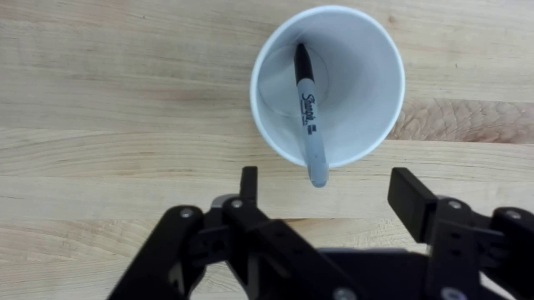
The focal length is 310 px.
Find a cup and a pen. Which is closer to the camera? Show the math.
Cup: pixel (363, 88), depth ≈ 21.0 cm
Pen: pixel (310, 116), depth ≈ 19.0 cm
Depths: 19.0 < 21.0
Closer to the camera: pen
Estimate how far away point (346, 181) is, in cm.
31.0
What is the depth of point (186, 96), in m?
0.262
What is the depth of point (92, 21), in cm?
23.8
